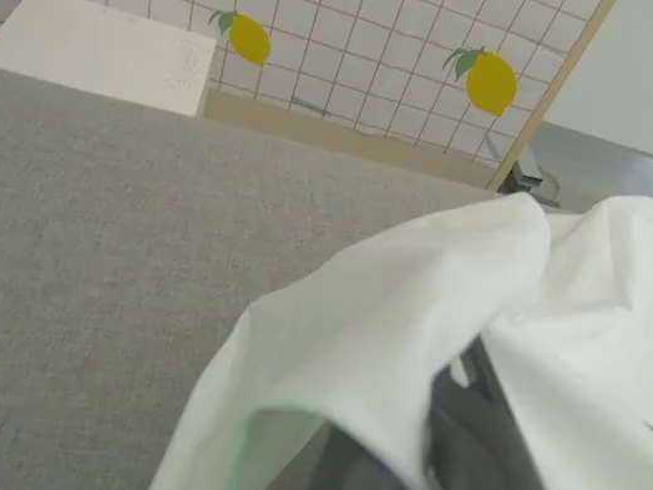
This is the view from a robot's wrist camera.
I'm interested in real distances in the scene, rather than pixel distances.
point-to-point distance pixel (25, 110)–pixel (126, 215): 8.9 centimeters.
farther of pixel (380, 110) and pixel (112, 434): Pixel (380, 110).
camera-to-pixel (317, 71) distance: 87.0 centimeters.
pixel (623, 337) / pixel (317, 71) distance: 66.1 centimeters.
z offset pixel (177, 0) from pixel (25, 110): 48.2 centimeters.
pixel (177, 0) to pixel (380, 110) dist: 30.7 centimeters.
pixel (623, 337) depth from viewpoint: 30.1 centimeters.
